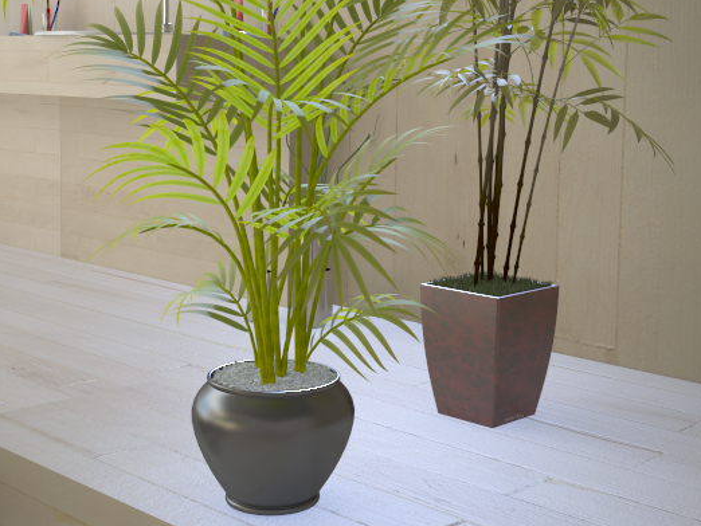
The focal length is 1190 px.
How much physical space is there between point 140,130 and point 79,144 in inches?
14.3

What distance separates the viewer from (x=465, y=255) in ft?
10.3

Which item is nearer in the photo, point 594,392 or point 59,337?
point 594,392

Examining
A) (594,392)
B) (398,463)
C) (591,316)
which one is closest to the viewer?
(398,463)

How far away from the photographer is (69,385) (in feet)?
8.58

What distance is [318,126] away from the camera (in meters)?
1.77

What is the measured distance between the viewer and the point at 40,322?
127 inches

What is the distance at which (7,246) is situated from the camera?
14.9 feet

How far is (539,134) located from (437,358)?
792 mm

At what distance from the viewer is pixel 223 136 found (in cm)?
167

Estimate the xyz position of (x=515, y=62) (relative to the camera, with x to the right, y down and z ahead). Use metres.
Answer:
(0.41, -0.51, 2.96)

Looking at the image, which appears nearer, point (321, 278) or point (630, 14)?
point (321, 278)

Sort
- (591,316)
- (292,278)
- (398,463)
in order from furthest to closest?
1. (591,316)
2. (398,463)
3. (292,278)

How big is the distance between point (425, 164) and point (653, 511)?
148cm

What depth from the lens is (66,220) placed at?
425cm

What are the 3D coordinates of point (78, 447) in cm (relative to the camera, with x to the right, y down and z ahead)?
(-49, 33, 220)

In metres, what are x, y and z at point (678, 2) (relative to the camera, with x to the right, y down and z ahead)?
(0.74, -0.59, 2.62)

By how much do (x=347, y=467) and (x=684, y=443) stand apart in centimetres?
65

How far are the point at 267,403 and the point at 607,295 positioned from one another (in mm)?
1279

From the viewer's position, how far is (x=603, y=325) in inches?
113

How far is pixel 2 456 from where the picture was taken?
220 cm

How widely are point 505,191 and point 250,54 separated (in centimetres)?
143

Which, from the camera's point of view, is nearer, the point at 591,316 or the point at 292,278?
the point at 292,278
